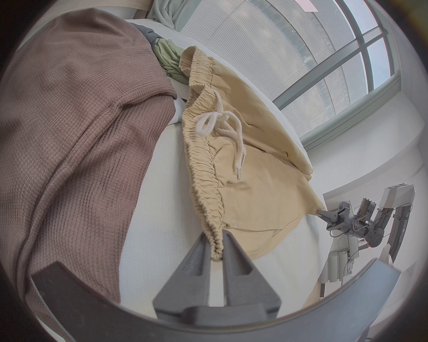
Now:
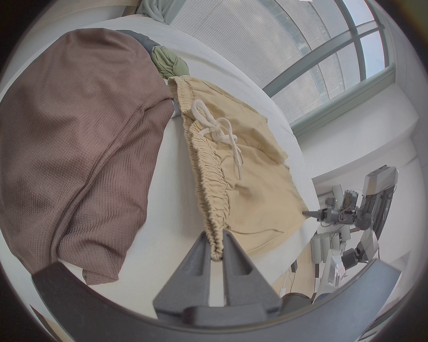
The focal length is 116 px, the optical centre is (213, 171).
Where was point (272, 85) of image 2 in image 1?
[280, 100]
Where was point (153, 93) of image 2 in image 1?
[143, 83]
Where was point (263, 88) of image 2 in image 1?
[272, 101]
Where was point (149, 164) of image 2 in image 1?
[124, 206]
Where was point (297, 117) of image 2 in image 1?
[304, 133]
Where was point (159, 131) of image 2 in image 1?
[145, 145]
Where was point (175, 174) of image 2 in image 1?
[171, 222]
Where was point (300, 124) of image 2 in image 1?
[307, 139]
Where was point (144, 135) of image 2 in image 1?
[117, 151]
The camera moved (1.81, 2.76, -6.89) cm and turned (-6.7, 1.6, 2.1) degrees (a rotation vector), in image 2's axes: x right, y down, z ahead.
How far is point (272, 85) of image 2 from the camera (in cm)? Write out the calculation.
Match in image 1: (280, 100)
Lens distortion: too large to triangulate
Depth by eye ≈ 111.7 cm
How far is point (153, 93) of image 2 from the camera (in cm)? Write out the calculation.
Match in image 1: (143, 83)
Lens distortion: too large to triangulate
Depth by eye ≈ 13.7 cm
